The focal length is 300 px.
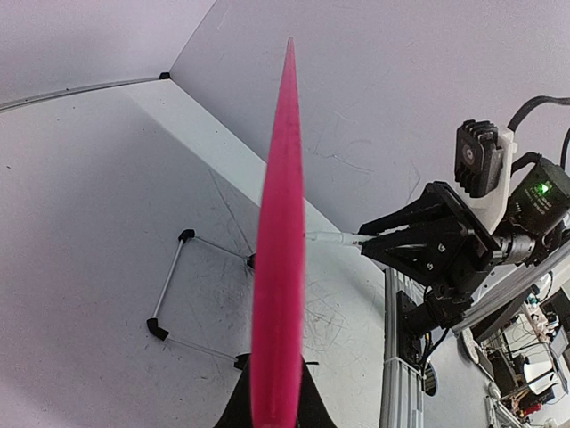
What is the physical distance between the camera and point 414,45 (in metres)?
0.516

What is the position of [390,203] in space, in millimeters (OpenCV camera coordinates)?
(262, -11, 670)

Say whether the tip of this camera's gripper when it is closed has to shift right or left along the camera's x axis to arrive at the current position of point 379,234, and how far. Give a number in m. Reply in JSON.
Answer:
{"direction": "right", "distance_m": 0.084}

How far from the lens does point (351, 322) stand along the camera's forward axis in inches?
19.43

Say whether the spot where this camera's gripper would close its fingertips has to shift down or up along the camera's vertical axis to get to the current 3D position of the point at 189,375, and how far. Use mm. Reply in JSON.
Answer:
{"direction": "down", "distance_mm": 116}

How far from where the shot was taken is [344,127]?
2.078 feet

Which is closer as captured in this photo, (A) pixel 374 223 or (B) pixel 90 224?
(A) pixel 374 223

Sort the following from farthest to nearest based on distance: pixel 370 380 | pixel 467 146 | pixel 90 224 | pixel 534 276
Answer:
pixel 534 276
pixel 370 380
pixel 90 224
pixel 467 146

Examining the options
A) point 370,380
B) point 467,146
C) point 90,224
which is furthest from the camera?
point 370,380

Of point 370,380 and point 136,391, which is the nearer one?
point 136,391

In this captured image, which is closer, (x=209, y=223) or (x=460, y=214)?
(x=460, y=214)

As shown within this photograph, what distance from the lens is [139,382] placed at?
0.227 metres

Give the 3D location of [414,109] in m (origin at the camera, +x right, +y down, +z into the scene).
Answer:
(0.288, -0.208, 0.570)

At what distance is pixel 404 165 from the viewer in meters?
0.625

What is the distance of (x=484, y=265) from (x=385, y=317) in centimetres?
42.5

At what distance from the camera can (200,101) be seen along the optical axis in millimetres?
704

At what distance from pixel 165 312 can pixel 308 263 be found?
11.44 inches

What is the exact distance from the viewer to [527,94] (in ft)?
1.535

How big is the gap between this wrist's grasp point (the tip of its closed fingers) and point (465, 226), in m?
0.191

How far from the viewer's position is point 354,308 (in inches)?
20.84

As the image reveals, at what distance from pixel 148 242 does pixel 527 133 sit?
756mm

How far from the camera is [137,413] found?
0.675 feet

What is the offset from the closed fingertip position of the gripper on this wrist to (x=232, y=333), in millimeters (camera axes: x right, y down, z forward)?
(-54, 95, 241)

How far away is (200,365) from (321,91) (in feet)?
1.836

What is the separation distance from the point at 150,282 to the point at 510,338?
130.09 inches

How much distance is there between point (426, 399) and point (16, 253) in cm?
67.1

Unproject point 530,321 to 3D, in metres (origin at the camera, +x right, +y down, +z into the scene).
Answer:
(2.409, 1.073, 2.052)
